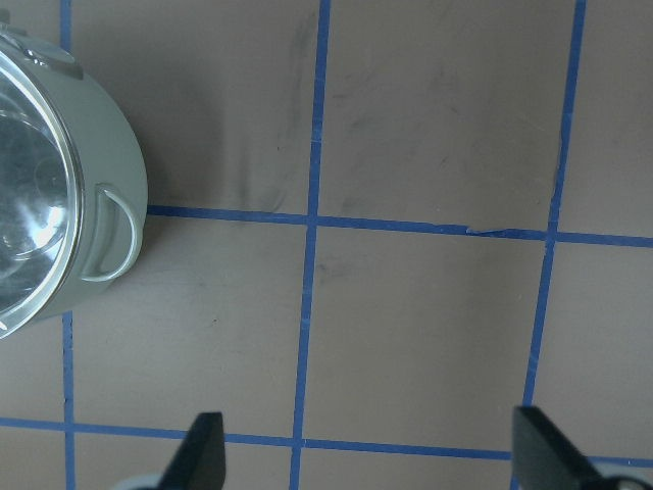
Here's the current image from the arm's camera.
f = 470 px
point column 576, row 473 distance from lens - 10.9 centimetres
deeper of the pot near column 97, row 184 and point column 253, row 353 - Point column 253, row 353
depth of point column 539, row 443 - 12.5 centimetres
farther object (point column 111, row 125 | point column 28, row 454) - Point column 28, row 454
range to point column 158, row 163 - 45.6 centimetres
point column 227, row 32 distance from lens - 43.7 centimetres
